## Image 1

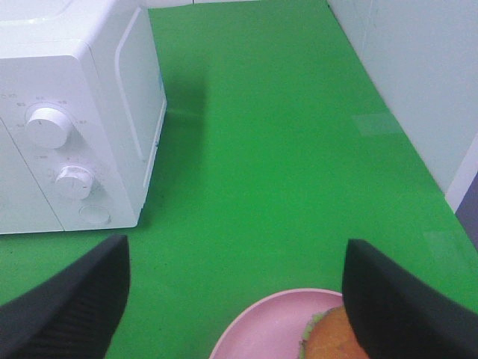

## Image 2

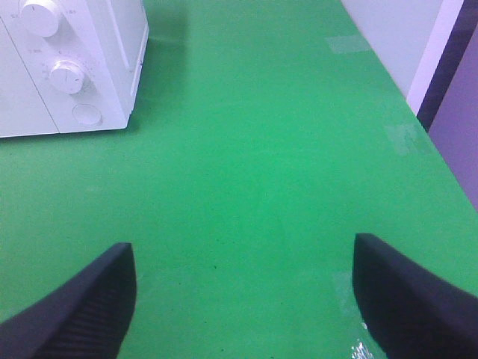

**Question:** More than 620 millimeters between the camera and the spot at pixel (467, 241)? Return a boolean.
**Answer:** false

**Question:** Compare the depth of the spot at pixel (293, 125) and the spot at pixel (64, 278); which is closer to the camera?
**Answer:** The spot at pixel (64, 278) is closer to the camera.

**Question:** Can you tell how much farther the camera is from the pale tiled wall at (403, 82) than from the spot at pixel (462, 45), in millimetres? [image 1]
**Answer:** The pale tiled wall at (403, 82) sits 150 millimeters further back.

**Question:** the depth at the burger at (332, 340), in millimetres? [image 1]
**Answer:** Maybe 285 millimeters.

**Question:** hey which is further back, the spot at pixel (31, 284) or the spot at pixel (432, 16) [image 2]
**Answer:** The farther one is the spot at pixel (432, 16).

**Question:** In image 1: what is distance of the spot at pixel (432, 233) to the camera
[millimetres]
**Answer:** It's 450 millimeters away.

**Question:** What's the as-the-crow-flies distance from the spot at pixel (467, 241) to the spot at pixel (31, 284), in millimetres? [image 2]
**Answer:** That's roughly 461 millimeters.

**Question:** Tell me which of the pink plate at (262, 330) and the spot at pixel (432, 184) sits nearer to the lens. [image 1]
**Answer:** The pink plate at (262, 330) is closer.

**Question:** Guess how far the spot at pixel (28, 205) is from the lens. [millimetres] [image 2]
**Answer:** It's about 454 millimeters away.

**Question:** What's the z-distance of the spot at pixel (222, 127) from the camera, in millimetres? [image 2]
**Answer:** Roughly 538 millimeters.

